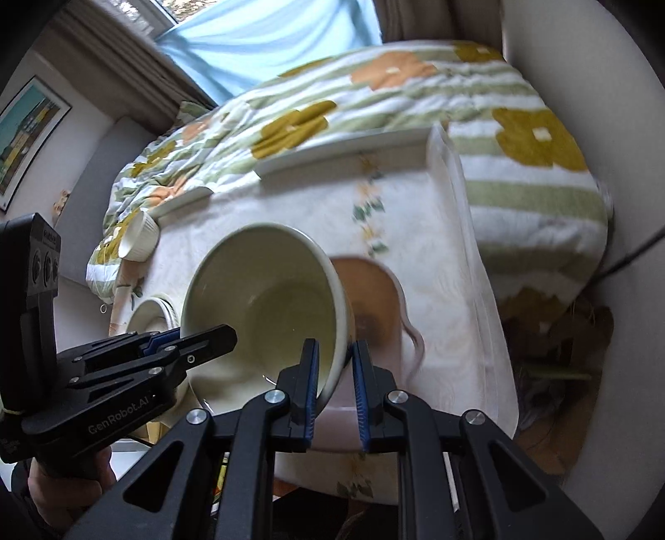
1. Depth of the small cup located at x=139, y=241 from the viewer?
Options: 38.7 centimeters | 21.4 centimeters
38.7 centimeters
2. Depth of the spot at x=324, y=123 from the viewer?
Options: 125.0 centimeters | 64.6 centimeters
64.6 centimeters
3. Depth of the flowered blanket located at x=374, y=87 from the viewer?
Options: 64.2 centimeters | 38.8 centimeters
64.2 centimeters
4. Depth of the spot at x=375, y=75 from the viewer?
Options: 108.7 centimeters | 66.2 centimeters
66.2 centimeters
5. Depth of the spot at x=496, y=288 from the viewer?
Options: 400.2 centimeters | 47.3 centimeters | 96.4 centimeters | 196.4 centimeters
47.3 centimeters
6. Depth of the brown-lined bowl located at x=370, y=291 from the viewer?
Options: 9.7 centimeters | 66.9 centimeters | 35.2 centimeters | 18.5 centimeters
18.5 centimeters
